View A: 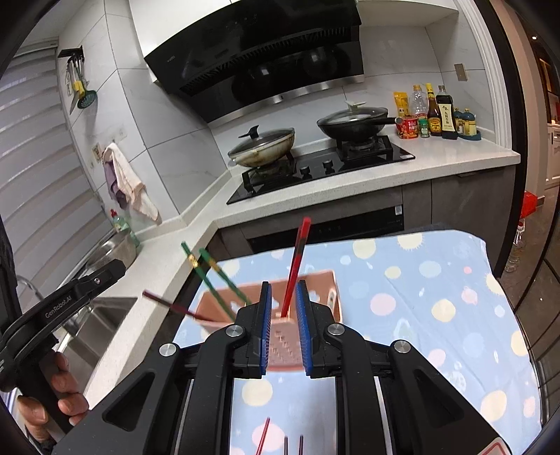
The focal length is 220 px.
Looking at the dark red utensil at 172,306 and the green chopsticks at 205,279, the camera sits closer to the dark red utensil.
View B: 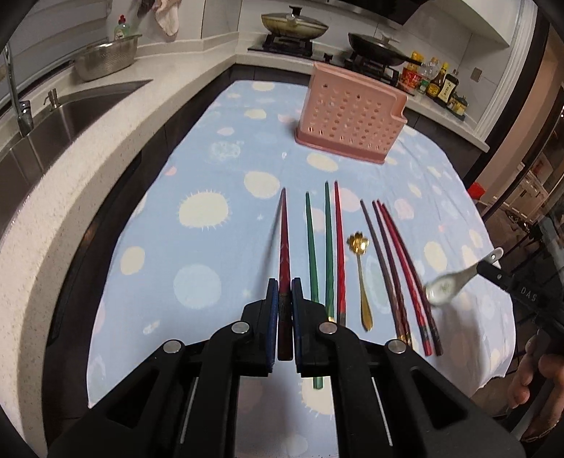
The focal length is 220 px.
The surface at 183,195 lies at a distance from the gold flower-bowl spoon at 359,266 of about 232 millimeters.
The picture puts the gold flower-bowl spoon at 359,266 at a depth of 248 millimeters.
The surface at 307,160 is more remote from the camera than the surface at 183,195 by 87 millimeters.
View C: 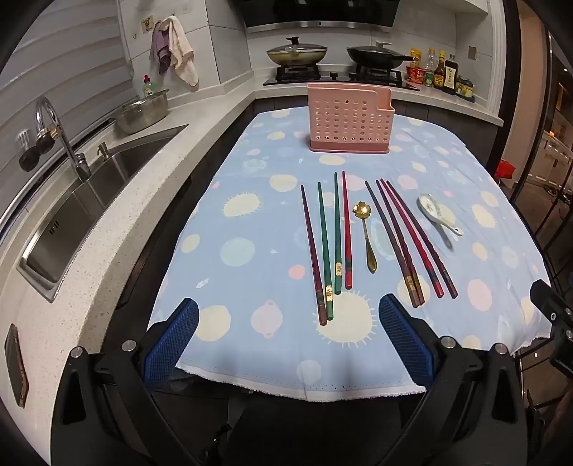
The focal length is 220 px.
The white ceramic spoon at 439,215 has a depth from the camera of 295 millimeters.
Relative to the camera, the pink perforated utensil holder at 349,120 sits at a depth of 393 millimeters.
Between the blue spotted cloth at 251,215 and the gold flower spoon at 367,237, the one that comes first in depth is the gold flower spoon.
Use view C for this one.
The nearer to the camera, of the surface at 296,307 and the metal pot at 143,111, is the surface at 296,307.
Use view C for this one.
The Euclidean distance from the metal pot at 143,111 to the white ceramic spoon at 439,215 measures 952 millimeters.
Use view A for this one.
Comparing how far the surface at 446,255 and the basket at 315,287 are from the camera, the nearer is the basket at 315,287.
